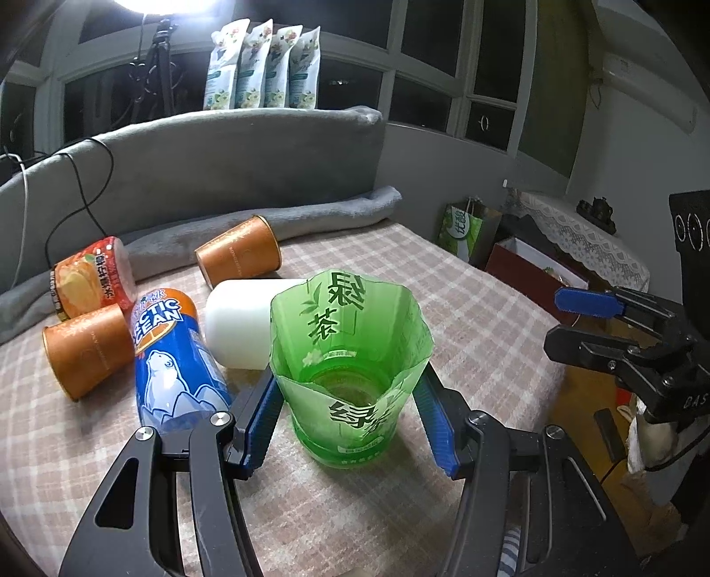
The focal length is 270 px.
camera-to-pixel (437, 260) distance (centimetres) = 39.3
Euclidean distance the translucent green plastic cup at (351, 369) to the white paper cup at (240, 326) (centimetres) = 8.3
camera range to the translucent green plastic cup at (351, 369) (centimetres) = 14.1
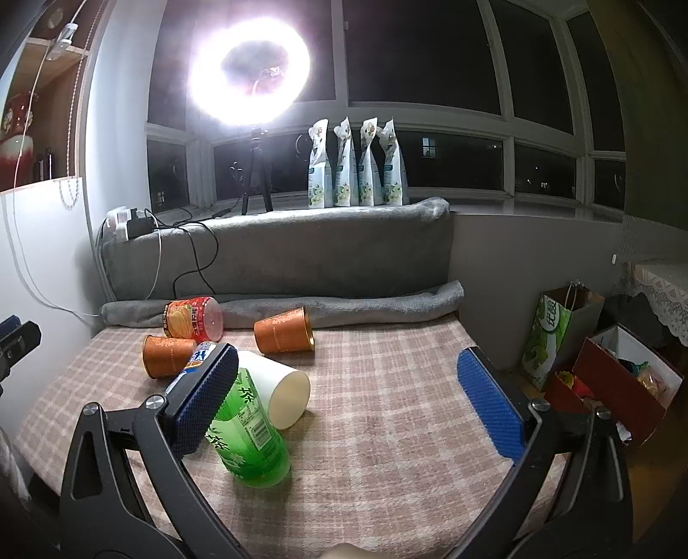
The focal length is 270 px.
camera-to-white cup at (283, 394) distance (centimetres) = 24.6
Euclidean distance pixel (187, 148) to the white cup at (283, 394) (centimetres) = 122.6
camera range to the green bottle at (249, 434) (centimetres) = 16.0
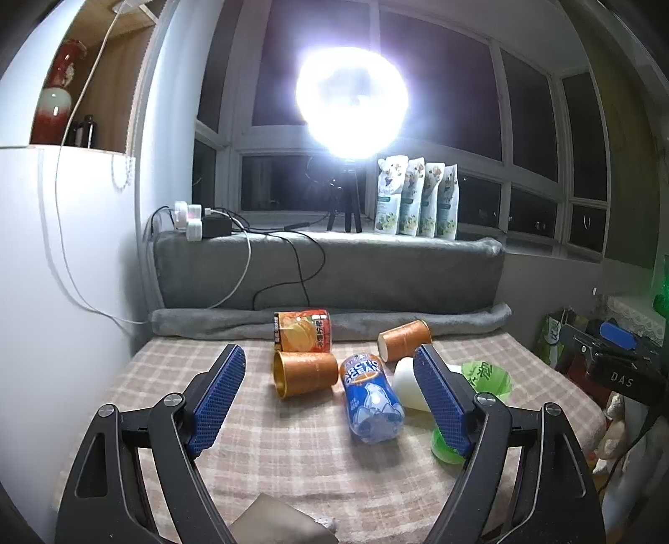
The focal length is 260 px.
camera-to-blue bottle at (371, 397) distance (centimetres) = 26.2
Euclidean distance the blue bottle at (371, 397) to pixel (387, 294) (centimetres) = 29.5
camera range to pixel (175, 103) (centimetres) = 48.4
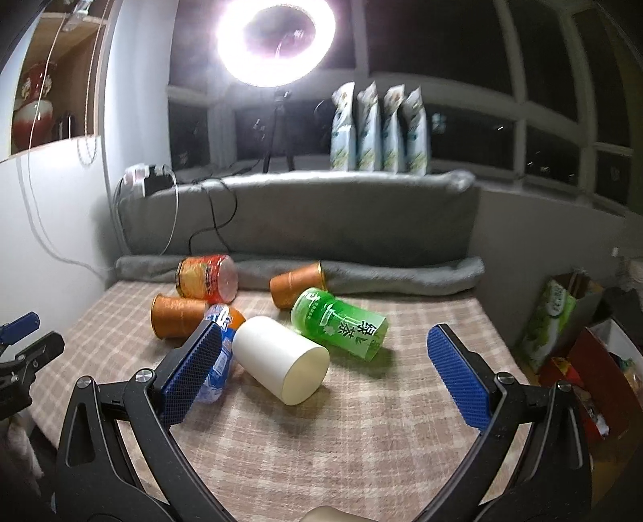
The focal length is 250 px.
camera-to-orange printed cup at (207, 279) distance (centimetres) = 36.3
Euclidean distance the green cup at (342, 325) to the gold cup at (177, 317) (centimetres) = 22.5
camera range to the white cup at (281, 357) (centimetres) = 21.3
